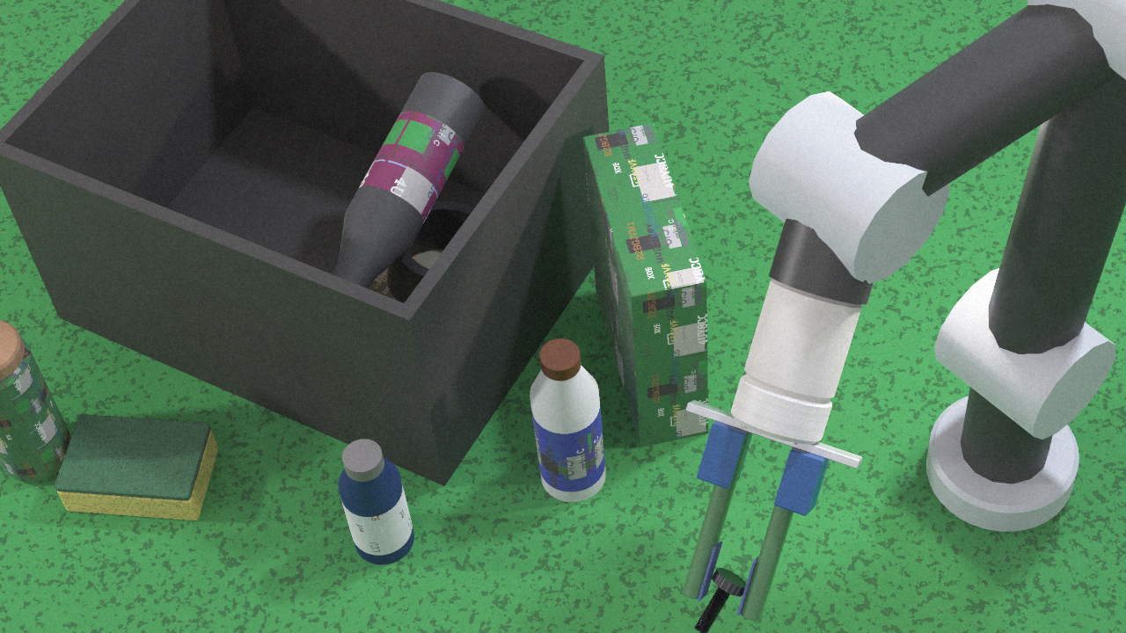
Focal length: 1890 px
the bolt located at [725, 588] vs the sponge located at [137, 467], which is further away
sponge
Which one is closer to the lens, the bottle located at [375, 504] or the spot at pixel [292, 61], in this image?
bottle located at [375, 504]
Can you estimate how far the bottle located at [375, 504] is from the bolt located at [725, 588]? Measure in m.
0.30
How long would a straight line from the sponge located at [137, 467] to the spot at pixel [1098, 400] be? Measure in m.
0.78
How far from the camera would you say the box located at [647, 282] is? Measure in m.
1.40
